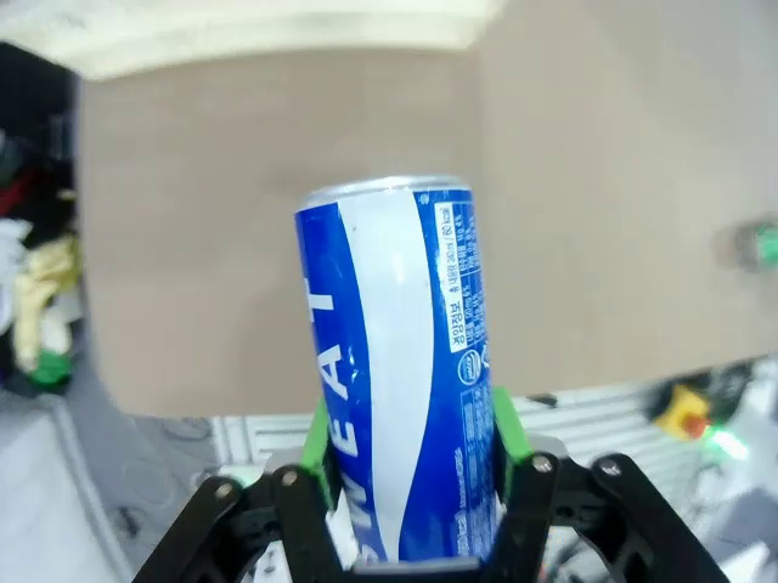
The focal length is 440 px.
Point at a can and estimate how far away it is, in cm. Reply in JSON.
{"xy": [390, 258], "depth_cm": 10.0}
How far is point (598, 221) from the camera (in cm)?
41.8
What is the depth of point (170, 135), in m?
0.354
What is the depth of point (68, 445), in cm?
128.4
